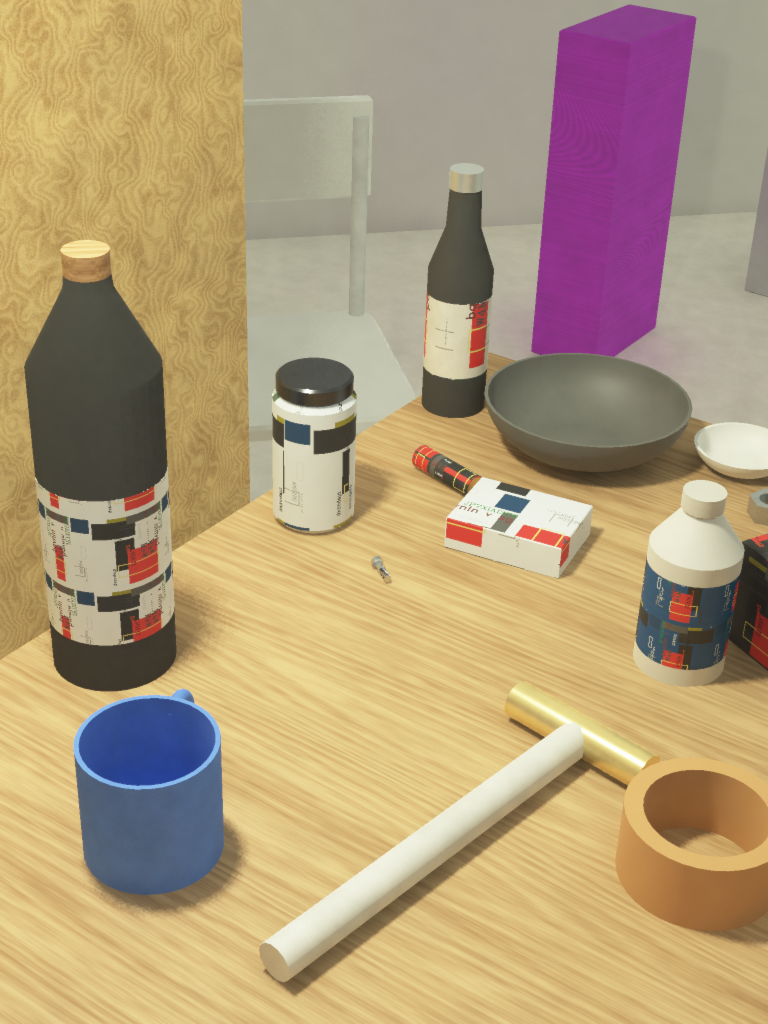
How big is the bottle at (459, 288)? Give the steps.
Actual size ≈ 23.6 cm
Opposite edges: (451, 417), (467, 163)
Apparent size = sqrt((467 - 451)^2 + (417 - 163)^2) = 255 px
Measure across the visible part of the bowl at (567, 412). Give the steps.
Actual size ≈ 18.4 cm
Opposite edges: (488, 412), (691, 412)
Apparent size = 691 - 488 = 203 px
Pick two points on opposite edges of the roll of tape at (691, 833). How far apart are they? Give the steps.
Actual size ≈ 10.7 cm
Opposite edges: (691, 758), (691, 928)
Apparent size = 928 - 758 = 170 px
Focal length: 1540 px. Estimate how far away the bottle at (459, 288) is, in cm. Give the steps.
Depth = focal length * actual size / apparent size = 1540 * 23.6 / 255 = 142.5 cm
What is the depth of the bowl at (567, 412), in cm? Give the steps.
Depth = focal length * actual size / apparent size = 1540 * 18.4 / 203 = 139.6 cm
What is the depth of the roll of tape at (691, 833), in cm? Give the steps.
Depth = focal length * actual size / apparent size = 1540 * 10.7 / 170 = 96.9 cm
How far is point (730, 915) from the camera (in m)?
0.899
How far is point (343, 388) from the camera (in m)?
1.205
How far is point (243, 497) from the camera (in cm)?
188.5
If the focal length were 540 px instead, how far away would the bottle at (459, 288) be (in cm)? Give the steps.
Depth = focal length * actual size / apparent size = 540 * 23.6 / 255 = 50.0 cm
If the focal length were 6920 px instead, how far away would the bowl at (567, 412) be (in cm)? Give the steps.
Depth = focal length * actual size / apparent size = 6920 * 18.4 / 203 = 627.2 cm
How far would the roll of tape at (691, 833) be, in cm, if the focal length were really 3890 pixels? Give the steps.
Depth = focal length * actual size / apparent size = 3890 * 10.7 / 170 = 244.8 cm
